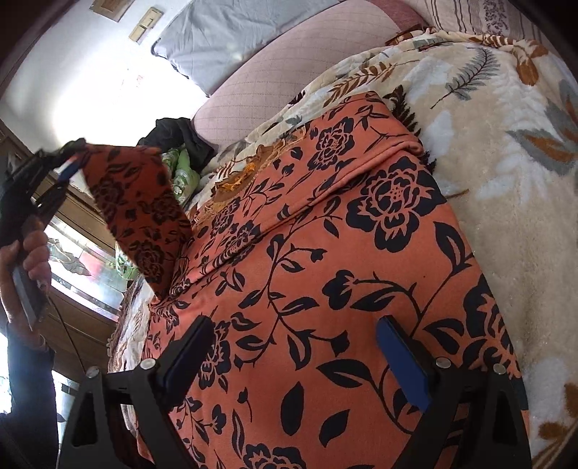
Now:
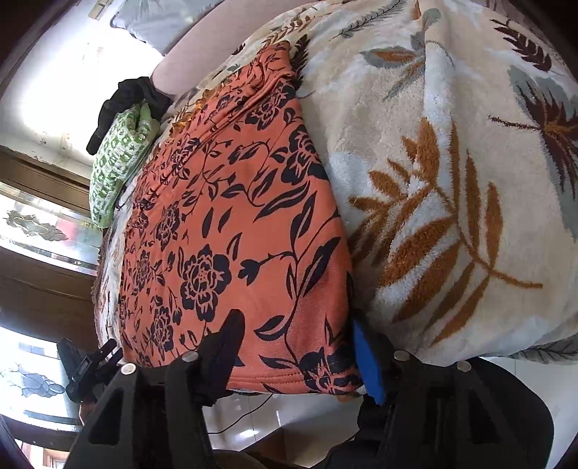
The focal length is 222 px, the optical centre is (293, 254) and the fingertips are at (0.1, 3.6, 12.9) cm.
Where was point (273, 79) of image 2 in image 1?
[387, 150]
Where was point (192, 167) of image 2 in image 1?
[248, 274]
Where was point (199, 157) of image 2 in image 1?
[261, 260]
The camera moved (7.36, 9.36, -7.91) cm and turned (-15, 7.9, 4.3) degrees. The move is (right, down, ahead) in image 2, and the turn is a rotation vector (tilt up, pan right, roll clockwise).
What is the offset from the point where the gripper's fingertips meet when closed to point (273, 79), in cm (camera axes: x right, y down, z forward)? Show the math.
In image 1: (387, 150)
Lens distortion: too large to triangulate
Estimated depth: about 21.2 cm
Right of the camera: about -2.5 cm
Down from the camera: about -21.8 cm
Offset = (right, down, depth) - fingertips = (-2.5, -21.8, 21.2) - (0.1, 3.6, 12.9) = (-2.6, -25.4, 8.3) cm
Would closing now pinch that exact spot? no
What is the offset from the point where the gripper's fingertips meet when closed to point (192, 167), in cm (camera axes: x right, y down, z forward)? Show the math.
In image 1: (248, 274)
Lens distortion: too large to triangulate
Estimated depth: about 27.5 cm
Right of the camera: about -14.3 cm
Down from the camera: about -12.4 cm
Offset = (right, down, depth) - fingertips = (-14.3, -12.4, 27.5) - (0.1, 3.6, 12.9) = (-14.4, -16.0, 14.6) cm
Would closing now pinch that exact spot? no
